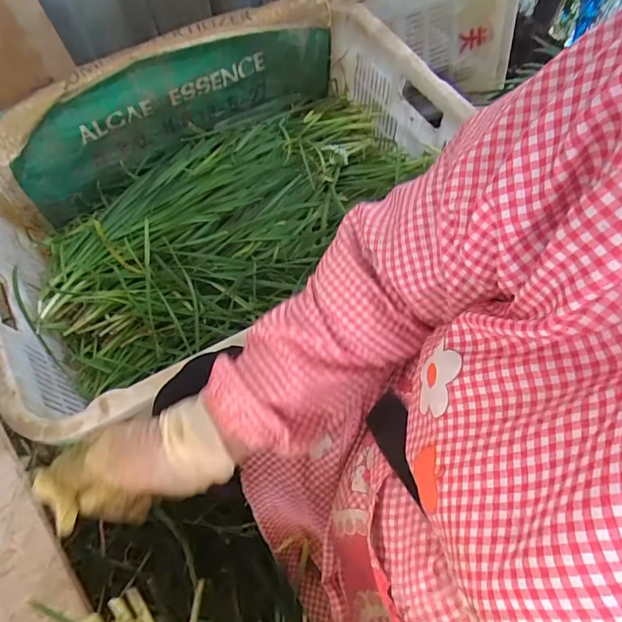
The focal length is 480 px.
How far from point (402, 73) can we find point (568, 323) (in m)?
0.621

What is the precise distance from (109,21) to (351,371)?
1.096 meters

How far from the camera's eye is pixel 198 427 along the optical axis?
0.329 meters

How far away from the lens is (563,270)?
0.589 ft

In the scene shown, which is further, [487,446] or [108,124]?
[108,124]

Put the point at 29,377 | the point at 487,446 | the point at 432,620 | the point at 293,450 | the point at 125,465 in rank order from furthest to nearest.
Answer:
the point at 29,377
the point at 293,450
the point at 125,465
the point at 432,620
the point at 487,446

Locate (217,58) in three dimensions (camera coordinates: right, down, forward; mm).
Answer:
(-141, -378, 716)

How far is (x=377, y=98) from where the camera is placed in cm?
78.4

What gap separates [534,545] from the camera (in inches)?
6.59

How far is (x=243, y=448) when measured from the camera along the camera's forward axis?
13.57 inches

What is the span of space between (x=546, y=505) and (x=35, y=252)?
802 mm

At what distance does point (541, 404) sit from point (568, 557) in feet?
0.206

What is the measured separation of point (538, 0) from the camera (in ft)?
3.221

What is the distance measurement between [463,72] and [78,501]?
96.5 cm

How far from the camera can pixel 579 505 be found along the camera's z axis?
0.516 feet

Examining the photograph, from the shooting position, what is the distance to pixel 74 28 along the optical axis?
1.033 meters

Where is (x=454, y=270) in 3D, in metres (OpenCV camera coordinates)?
(0.078, -0.022, 0.261)

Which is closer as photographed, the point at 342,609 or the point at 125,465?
the point at 125,465

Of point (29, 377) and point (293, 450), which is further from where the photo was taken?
point (29, 377)

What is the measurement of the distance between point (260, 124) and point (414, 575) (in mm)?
722

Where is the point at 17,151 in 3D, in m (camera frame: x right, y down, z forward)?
(-0.398, -0.216, 0.640)

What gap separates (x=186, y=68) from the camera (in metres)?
0.701

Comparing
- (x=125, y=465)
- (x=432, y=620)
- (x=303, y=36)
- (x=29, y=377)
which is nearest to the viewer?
(x=432, y=620)
